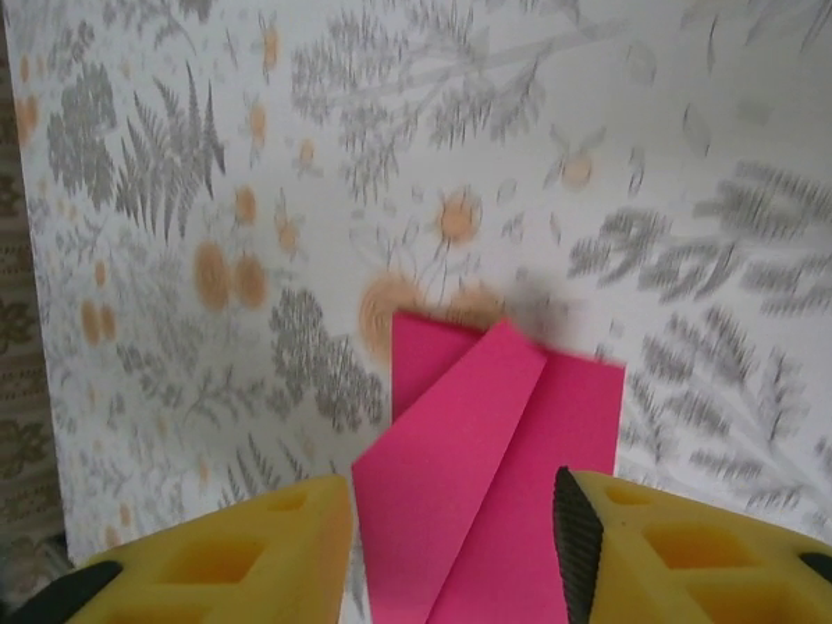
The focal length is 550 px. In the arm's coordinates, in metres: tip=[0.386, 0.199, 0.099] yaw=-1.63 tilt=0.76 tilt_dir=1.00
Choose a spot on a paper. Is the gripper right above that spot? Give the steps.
Paper: pixel (486, 471)
Spot straight below the gripper: (640, 386)
Offset right in the image ≈ -0.051 m
Offset up in the image ≈ -0.036 m
Image right, in the arm's axes = (cos(yaw), sin(yaw)) = (cos(-1.63), sin(-1.63)) = (-0.059, -0.998)
Image up, in the arm's axes = (-sin(yaw), cos(yaw)) = (0.998, -0.059)
Move = offset right × image right + offset up × image up = -0.051 × (-0.059, -0.998) + (-0.036) × (0.998, -0.059) = (-0.033, 0.053) m
Goal = tip + move = (0.386, 0.199) + (-0.033, 0.053) = (0.353, 0.252) m
Length of the move = √((-0.033)² + 0.053²) = 0.062 m
Lined up (within 0.02 m)? 0.062 ≥ 0.02, so no
